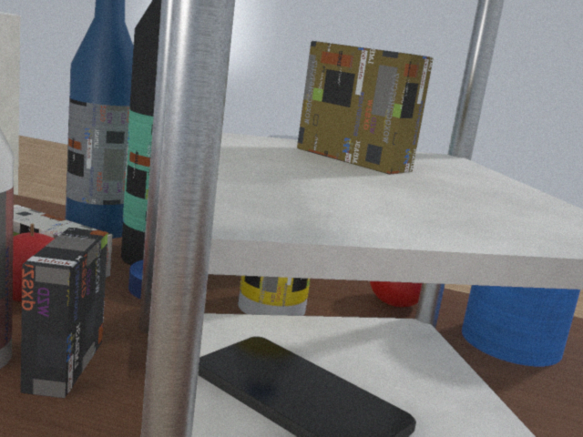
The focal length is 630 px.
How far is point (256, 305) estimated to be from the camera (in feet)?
1.838

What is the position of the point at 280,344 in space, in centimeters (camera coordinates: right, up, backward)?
(-0.9, -9.8, -48.9)

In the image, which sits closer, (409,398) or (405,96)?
(405,96)

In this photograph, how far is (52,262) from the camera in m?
0.391

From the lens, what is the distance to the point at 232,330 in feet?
1.650

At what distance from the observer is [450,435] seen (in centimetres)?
39.9

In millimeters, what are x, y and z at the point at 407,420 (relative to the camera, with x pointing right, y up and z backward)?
(73, -127, -395)

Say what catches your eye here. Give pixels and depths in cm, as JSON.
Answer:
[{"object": "box", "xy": [62, 310], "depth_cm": 39.3}, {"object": "phone", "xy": [301, 392], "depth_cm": 41.0}]

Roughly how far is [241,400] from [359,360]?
0.114 metres

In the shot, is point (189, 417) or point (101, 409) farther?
point (101, 409)

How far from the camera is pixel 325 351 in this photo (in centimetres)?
48.7

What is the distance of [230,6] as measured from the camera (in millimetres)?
206

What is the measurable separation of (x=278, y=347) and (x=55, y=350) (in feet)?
0.509

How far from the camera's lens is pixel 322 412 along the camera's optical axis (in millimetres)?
391

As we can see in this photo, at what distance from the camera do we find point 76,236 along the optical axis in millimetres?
442

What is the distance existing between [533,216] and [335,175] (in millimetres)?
115

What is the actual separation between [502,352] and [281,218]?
349mm

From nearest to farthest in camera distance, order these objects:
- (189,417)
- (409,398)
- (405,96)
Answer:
(189,417) < (405,96) < (409,398)
